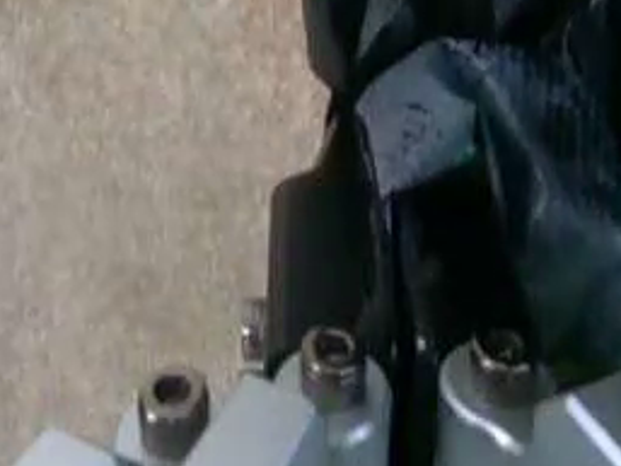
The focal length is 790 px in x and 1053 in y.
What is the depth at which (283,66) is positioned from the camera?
1.194 feet

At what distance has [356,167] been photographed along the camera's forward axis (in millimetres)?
119

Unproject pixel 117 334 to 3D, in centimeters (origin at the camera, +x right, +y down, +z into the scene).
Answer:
(-8.3, 3.2, 33.9)

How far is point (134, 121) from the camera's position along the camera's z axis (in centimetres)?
35.8

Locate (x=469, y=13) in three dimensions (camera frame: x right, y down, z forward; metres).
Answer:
(0.025, -0.025, 0.119)

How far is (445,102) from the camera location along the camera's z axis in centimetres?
11.6

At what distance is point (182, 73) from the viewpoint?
36.3 cm

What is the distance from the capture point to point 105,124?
0.357 meters

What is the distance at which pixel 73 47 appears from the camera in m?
0.364

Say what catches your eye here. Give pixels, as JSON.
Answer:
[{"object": "film", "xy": [593, 51]}]

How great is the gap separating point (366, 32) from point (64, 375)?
24.9 cm

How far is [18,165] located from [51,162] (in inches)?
0.60

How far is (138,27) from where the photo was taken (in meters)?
0.367
